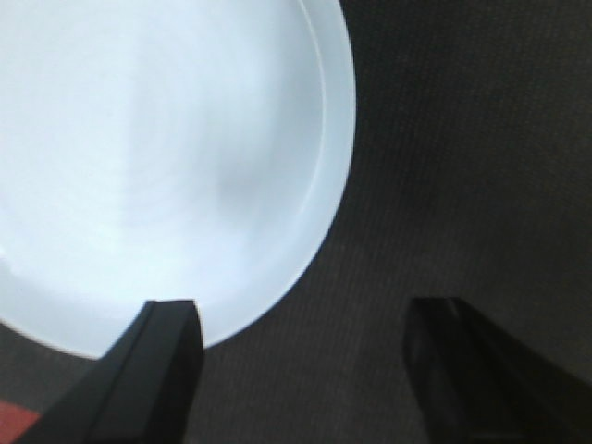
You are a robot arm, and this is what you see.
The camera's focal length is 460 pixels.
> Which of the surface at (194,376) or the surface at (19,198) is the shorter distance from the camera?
The surface at (194,376).
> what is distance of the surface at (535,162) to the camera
15.9 cm.
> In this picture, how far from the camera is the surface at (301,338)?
17.9 cm.
